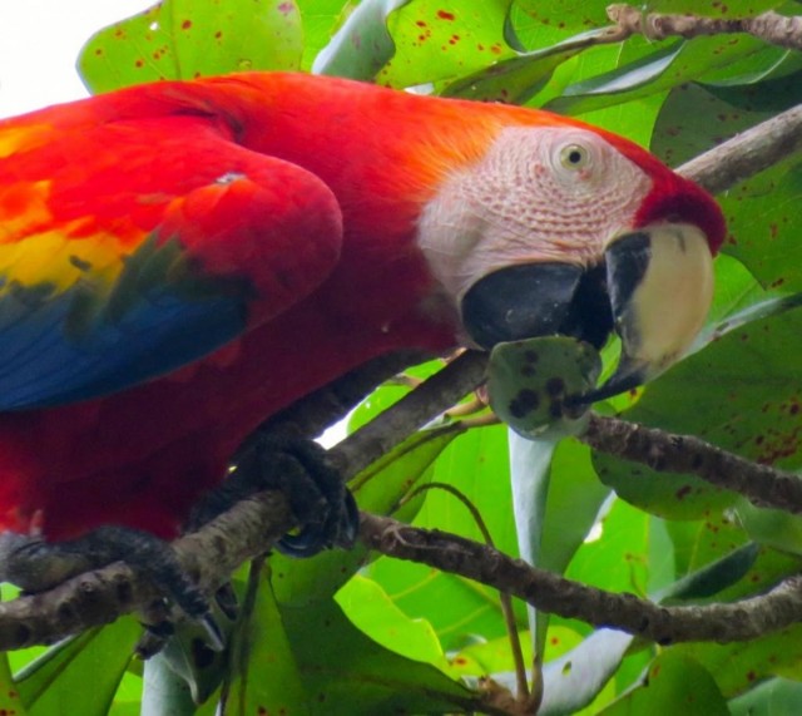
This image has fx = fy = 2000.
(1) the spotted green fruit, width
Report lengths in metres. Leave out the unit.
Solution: 0.045
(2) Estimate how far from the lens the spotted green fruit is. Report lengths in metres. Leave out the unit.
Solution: 0.788
